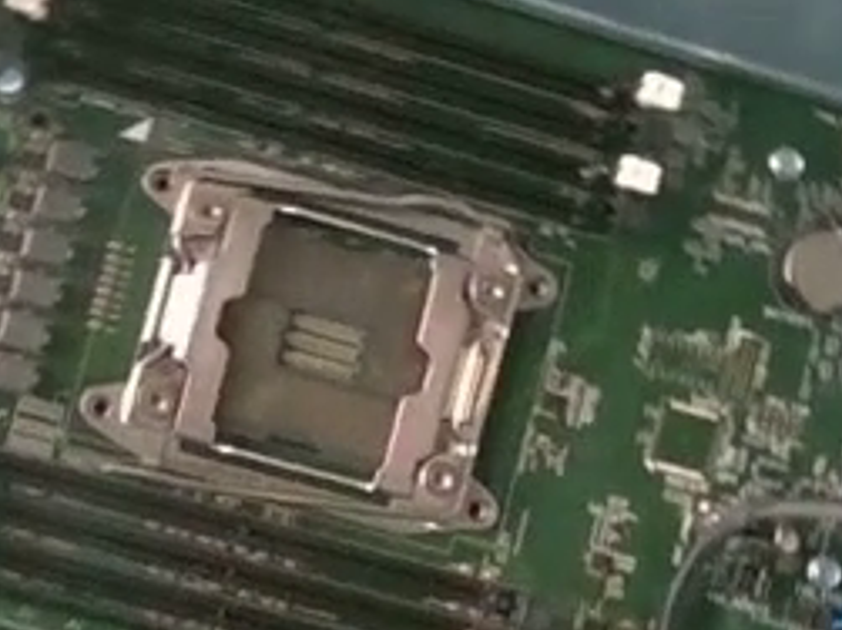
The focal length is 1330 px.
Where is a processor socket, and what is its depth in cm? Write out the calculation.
Position in the image: (327, 320)
Edge pixels: (153, 298), (494, 385)
Apparent size = sqrt((494 - 153)^2 + (385 - 298)^2) = 352 px
True size: about 8.5 cm
Depth = focal length * true size / apparent size = 1330 * 8.5 / 352 = 32.1 cm
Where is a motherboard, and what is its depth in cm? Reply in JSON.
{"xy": [246, 350], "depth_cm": 32.0}
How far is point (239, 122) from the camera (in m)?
0.32
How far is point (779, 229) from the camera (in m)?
0.33
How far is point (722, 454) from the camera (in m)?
0.33
